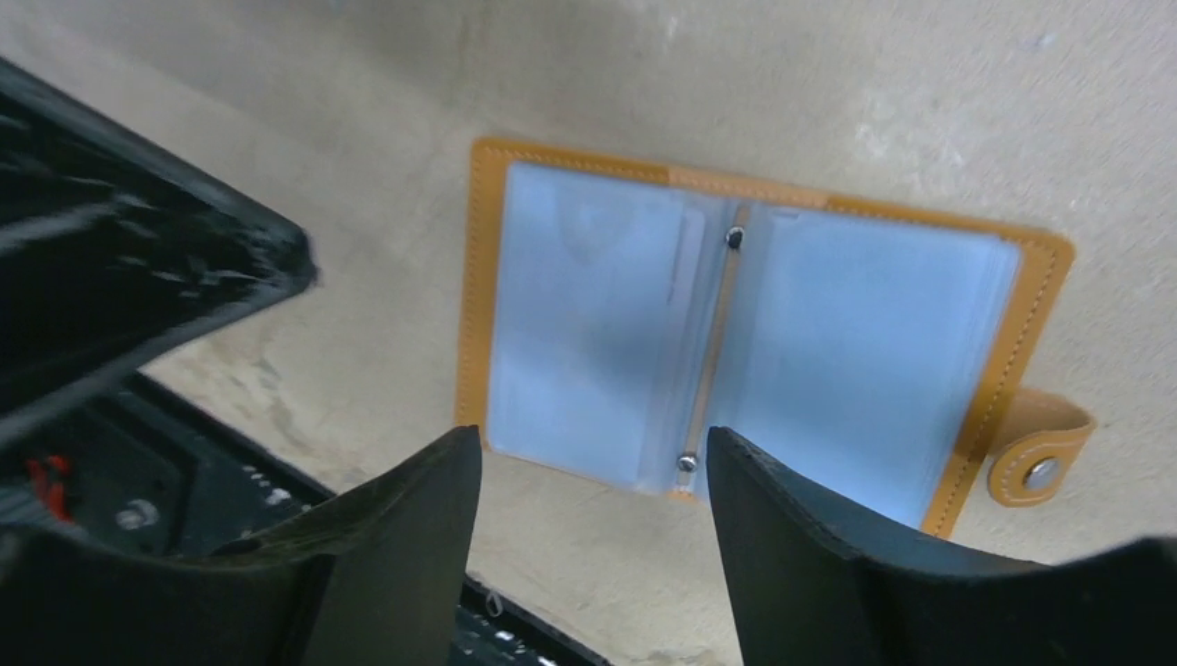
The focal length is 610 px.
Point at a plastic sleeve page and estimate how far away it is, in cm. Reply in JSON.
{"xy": [872, 297], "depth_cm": 15.7}
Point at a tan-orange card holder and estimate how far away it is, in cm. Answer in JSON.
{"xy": [693, 299], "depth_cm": 17.2}
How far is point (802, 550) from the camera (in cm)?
7.8
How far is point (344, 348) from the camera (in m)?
0.220
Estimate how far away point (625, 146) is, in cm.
16.9
